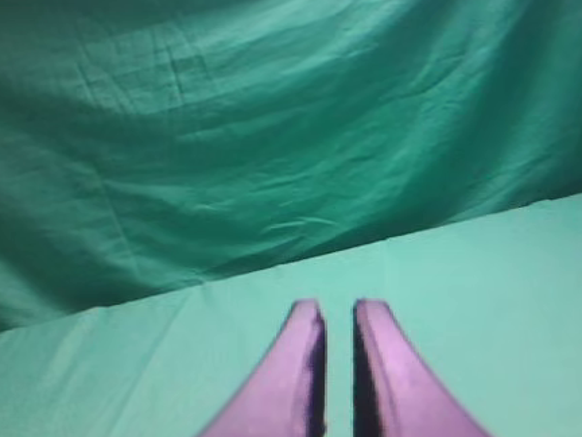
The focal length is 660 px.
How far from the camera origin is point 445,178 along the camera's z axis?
725 millimetres

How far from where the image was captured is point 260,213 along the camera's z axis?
2.555ft

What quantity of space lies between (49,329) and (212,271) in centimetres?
20.0

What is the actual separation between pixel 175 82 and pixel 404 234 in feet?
1.010

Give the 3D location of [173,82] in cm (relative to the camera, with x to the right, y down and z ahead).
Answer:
(-13.0, -15.0, 73.3)

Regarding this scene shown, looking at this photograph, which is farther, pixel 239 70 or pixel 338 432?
pixel 239 70

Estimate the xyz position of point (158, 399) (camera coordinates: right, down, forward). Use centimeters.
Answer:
(-10.9, 14.9, 58.0)

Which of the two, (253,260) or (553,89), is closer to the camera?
(553,89)

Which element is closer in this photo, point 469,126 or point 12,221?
point 469,126

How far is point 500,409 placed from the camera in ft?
1.400

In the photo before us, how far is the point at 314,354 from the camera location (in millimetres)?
97

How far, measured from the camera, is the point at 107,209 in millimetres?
805

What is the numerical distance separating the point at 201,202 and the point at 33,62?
0.240m

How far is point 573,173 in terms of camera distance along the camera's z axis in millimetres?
694

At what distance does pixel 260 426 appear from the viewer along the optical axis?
80mm

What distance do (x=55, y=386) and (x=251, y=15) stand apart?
416 millimetres

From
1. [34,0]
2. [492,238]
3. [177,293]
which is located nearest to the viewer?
[492,238]

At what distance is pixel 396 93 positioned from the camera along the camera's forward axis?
28.01 inches

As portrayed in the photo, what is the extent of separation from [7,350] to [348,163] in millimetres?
444

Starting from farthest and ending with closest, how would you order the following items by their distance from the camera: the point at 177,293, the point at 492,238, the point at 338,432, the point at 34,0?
1. the point at 177,293
2. the point at 34,0
3. the point at 492,238
4. the point at 338,432

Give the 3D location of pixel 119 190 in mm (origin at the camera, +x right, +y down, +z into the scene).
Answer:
(-200, -33, 794)

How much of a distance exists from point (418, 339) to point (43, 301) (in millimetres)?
517

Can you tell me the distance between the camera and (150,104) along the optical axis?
74.7 centimetres
